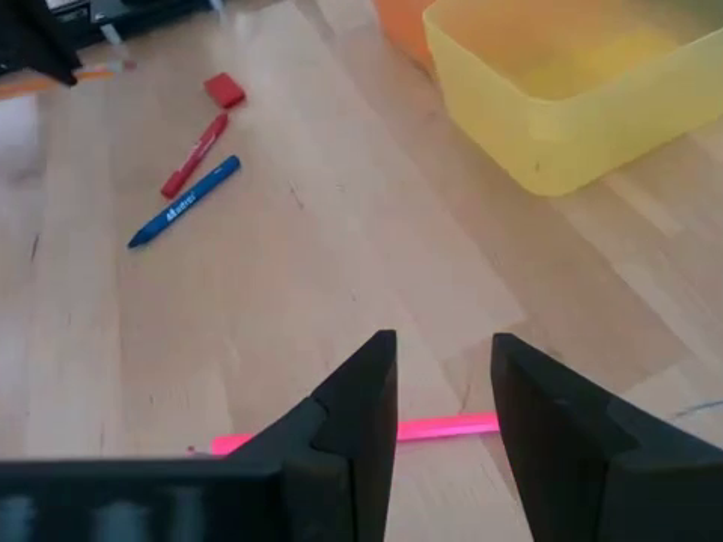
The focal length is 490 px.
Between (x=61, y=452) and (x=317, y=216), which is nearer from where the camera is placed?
(x=61, y=452)

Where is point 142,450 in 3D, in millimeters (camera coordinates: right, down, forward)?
(-94, 78, 220)

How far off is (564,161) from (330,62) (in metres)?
0.235

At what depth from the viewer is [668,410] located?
0.576 ft

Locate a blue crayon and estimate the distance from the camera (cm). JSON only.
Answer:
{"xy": [184, 202], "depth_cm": 31.6}

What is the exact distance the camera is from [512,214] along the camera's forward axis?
25.4 cm

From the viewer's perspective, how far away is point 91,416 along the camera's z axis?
238 millimetres

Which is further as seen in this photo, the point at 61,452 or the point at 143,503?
the point at 61,452

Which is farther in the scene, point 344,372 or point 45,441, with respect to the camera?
point 45,441

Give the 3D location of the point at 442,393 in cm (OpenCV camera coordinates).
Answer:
(3.4, 5.2, 20.3)

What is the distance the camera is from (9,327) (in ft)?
0.942

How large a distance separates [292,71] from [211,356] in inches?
10.12

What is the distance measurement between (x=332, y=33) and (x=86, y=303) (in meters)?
0.295

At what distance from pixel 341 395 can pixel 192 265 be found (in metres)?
0.233

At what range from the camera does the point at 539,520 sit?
80 millimetres

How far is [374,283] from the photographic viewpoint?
0.247 metres

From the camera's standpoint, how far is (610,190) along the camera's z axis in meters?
0.249

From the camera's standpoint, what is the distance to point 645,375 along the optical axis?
18.6cm
